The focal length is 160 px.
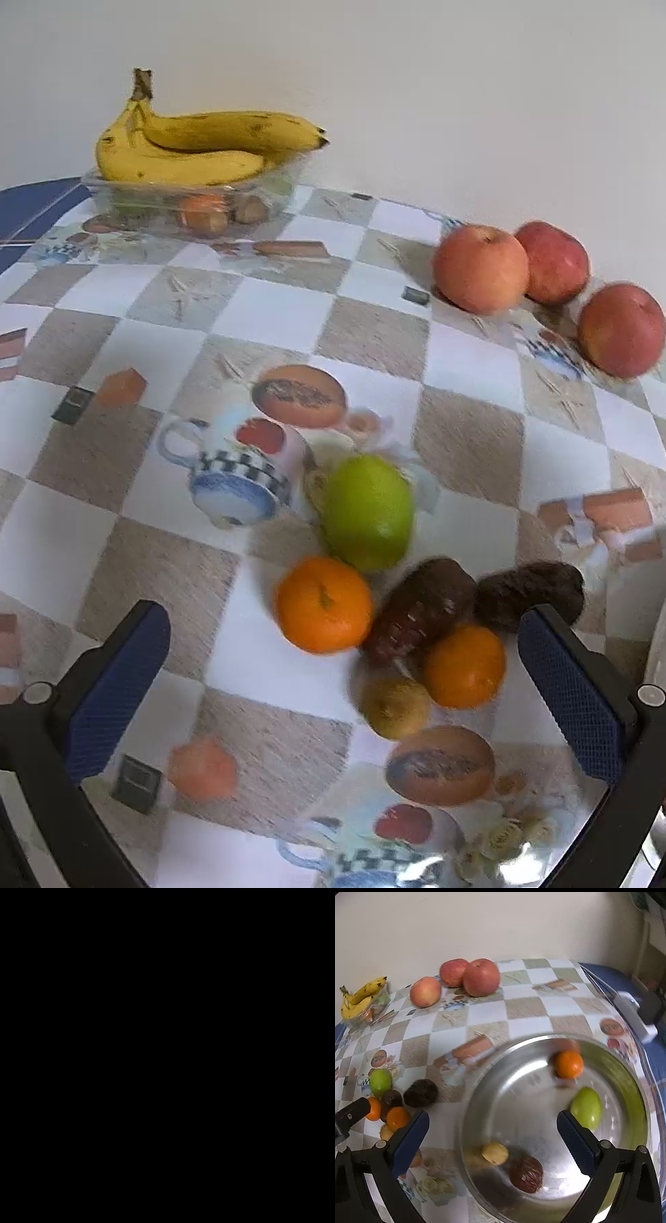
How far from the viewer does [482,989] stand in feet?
0.904

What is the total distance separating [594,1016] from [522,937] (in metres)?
0.281

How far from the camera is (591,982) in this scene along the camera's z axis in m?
0.305

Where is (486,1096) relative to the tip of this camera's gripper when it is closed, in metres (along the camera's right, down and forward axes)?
(-0.010, 0.002, 0.052)

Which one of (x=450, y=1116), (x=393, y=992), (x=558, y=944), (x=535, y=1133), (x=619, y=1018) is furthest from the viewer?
(x=393, y=992)

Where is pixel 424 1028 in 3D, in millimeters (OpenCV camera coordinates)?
(-141, -56, 264)

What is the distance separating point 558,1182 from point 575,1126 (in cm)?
10.9

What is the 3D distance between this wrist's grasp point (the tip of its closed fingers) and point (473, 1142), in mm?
56

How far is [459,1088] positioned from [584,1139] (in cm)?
16.6

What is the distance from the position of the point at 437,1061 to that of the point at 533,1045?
0.467ft

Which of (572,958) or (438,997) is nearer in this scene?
(438,997)

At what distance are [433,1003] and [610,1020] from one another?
1.179ft

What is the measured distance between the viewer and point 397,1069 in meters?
0.231

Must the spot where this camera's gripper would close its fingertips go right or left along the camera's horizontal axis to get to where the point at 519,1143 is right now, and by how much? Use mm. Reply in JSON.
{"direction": "right", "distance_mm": 29}

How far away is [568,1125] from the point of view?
0.088 metres

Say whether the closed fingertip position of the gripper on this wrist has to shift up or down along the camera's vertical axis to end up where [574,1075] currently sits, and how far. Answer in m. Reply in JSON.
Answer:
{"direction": "up", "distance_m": 0.024}

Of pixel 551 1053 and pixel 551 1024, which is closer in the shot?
pixel 551 1053

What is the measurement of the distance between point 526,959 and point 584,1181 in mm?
476

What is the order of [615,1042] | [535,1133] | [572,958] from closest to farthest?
[535,1133], [615,1042], [572,958]

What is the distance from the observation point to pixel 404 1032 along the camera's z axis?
26.9cm

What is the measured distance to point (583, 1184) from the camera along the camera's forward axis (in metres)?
0.118

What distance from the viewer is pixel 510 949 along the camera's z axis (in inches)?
13.90

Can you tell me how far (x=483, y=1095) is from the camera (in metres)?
0.175

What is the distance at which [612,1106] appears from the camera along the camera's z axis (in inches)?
6.34

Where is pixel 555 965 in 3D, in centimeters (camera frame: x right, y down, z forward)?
(14.3, -24.0, 33.6)

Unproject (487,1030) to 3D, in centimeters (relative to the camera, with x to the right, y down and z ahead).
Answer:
(-2.0, -4.3, 23.9)
